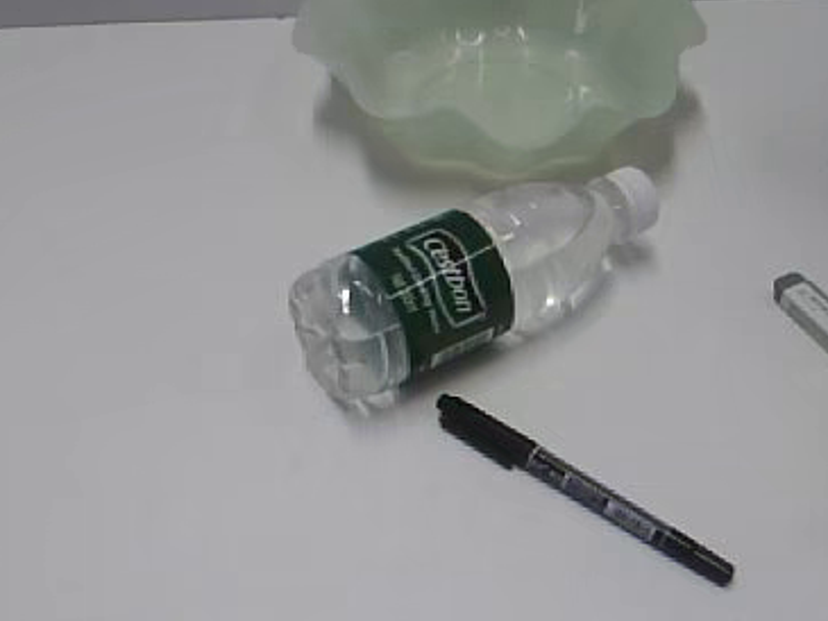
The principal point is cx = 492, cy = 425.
position of the bottle wrt camera, x forward, y right, z down, units centimeters? -> (44.6, -3.0, -5.0)
